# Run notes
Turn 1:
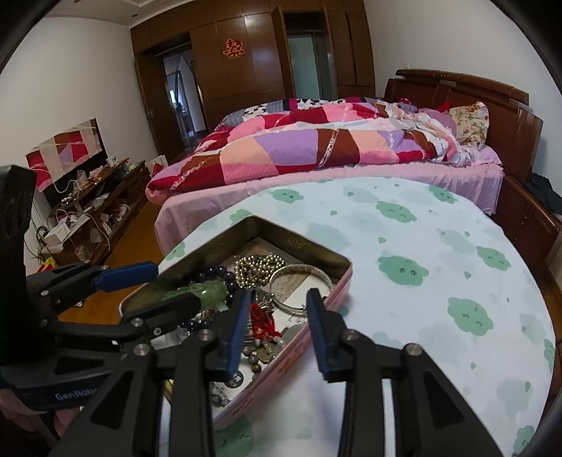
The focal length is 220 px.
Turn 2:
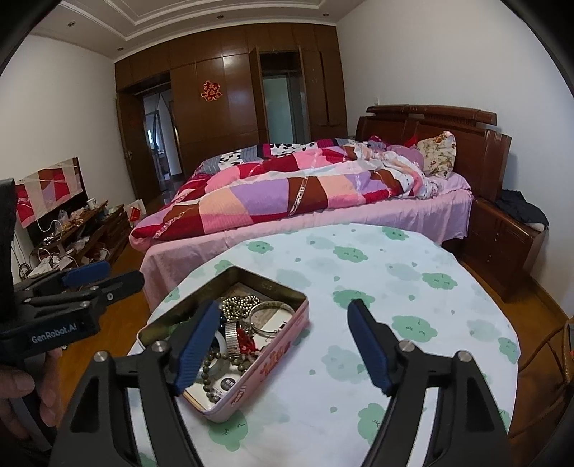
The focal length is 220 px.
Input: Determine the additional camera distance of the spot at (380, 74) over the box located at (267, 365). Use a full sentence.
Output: The extra depth of the spot at (380, 74) over the box located at (267, 365) is 5.5 ft.
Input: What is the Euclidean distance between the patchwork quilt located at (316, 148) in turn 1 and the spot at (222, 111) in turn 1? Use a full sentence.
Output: A straight line from the patchwork quilt located at (316, 148) in turn 1 to the spot at (222, 111) in turn 1 would be 8.7 ft long.
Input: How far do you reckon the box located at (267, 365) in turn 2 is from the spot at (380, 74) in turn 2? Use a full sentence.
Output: The distance from the box located at (267, 365) in turn 2 to the spot at (380, 74) in turn 2 is 10.0 ft.
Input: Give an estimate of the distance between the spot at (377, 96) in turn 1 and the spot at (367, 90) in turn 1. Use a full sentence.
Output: The straight-line distance between the spot at (377, 96) in turn 1 and the spot at (367, 90) in turn 1 is 0.6 ft.
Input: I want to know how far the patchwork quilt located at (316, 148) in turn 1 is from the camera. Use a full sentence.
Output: Measured from the camera, the patchwork quilt located at (316, 148) in turn 1 is 2.6 ft away.
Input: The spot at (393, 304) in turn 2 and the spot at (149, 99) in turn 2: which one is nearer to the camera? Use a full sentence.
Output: Of the spot at (393, 304) in turn 2 and the spot at (149, 99) in turn 2, nearest the camera position is the spot at (393, 304) in turn 2.
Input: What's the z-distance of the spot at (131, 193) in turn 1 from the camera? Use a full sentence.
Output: The z-distance from the camera to the spot at (131, 193) in turn 1 is 5.7 ft.
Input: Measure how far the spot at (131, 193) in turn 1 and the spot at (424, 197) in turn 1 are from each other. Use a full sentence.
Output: From the spot at (131, 193) in turn 1 to the spot at (424, 197) in turn 1 it is 7.4 ft.
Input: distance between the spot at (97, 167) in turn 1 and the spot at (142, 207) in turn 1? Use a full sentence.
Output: The distance from the spot at (97, 167) in turn 1 to the spot at (142, 207) in turn 1 is 2.2 ft.
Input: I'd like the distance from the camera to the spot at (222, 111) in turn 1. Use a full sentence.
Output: From the look of it, the spot at (222, 111) in turn 1 is 9.0 ft from the camera.
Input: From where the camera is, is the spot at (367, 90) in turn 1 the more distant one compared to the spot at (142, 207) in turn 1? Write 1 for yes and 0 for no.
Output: 1
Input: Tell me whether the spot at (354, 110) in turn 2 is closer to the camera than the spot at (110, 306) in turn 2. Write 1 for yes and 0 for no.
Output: 0
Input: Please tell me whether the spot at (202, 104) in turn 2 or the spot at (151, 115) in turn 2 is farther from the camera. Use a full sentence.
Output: Ranking the spot at (202, 104) in turn 2 and the spot at (151, 115) in turn 2 by depth, the farther comes out as the spot at (151, 115) in turn 2.
